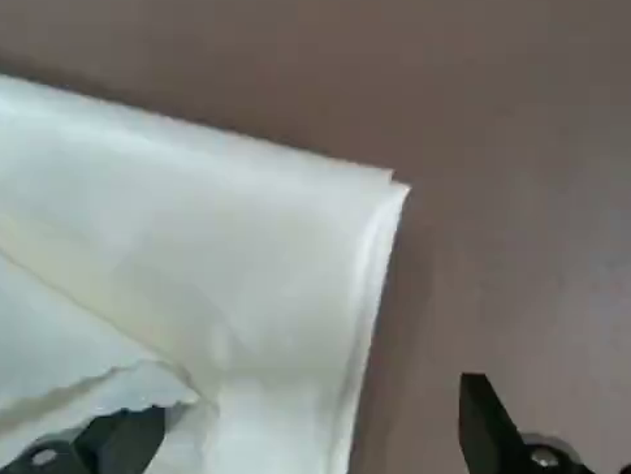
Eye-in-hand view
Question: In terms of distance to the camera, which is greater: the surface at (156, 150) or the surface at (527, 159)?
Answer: The surface at (527, 159).

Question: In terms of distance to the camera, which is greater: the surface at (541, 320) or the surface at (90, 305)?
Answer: The surface at (541, 320).

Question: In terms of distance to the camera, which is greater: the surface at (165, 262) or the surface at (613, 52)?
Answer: The surface at (613, 52).

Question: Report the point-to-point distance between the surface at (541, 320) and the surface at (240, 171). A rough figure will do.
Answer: 121 mm.

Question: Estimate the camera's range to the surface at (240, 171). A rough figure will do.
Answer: 147 mm.

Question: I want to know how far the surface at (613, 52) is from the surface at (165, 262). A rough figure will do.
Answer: 169 mm.

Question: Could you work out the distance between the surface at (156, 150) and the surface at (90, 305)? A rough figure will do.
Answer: 49 mm.

